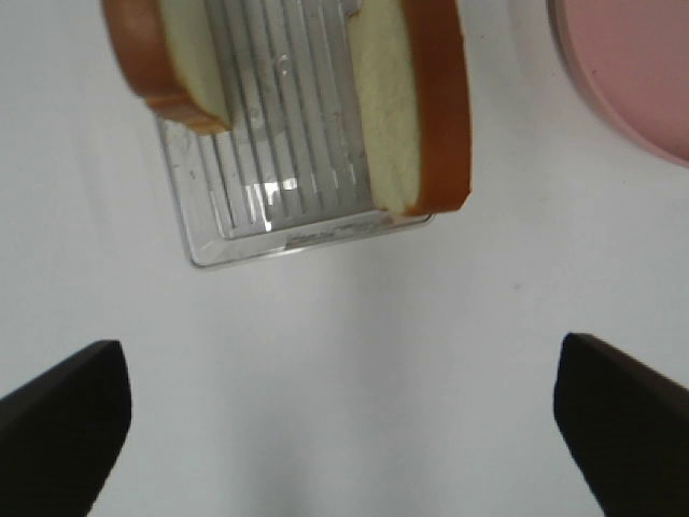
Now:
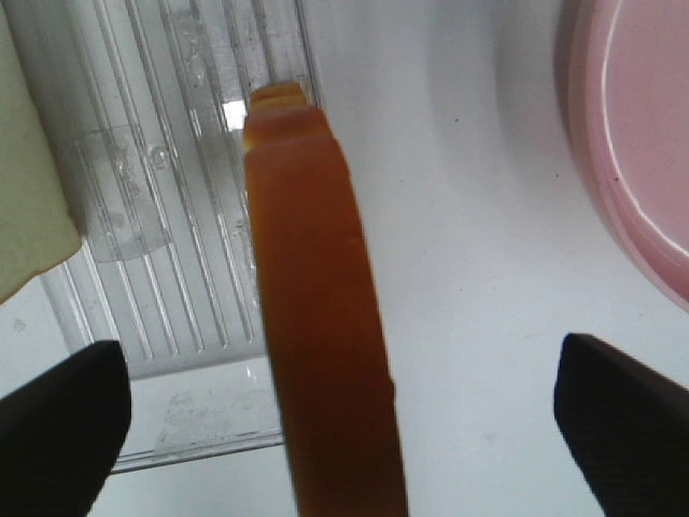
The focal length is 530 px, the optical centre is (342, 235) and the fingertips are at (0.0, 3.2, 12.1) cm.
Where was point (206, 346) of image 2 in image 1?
[308, 208]
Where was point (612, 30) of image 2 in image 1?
out of view
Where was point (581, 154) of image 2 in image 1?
[570, 58]
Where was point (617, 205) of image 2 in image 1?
[598, 90]
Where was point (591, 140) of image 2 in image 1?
[573, 40]
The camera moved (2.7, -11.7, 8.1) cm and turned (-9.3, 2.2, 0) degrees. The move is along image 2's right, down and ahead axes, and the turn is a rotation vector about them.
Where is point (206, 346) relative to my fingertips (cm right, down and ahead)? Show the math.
In image 1: (308, 208)
Lens distortion: small
Without the rotation = (308, 208) rotated by (9.3, -2.2, 0) degrees = (286, 120)
Shift in y = 120 - 346 = -226 px
Pixels from centre = 120 - 235 = -115 px
Depth = (focal length * move down - pixels from centre * move ahead) / shift = (530 * (-11.7) - (-115) * 8.1) / (-226) = (-6201 - (-931.5)) / (-226) = -5269.5 / (-226) = 23.3 cm
Right of the camera = (x - centre x) * depth / focal length = (206 - 342) * 23.3 / 530 = -6.0 cm
Down from the camera = (y - centre y) * depth / focal length = (346 - 235) * 23.3 / 530 = 4.9 cm
Offset = (right, down, depth) - fingertips = (-6.0, 4.9, 23.3) - (0.0, 3.2, 12.1) = (-6.0, 1.7, 11.2) cm
Between the fingers? no
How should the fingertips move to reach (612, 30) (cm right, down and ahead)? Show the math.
In image 1: out of view, so can't triangulate
Estimated depth: about 19.3 cm
Right of the camera: about 9.7 cm
Down from the camera: about -7.3 cm
Offset = (right, down, depth) - fingertips = (9.7, -7.3, 19.3) - (0.0, 3.2, 12.1) = (9.7, -10.5, 7.2) cm
Between the fingers? no
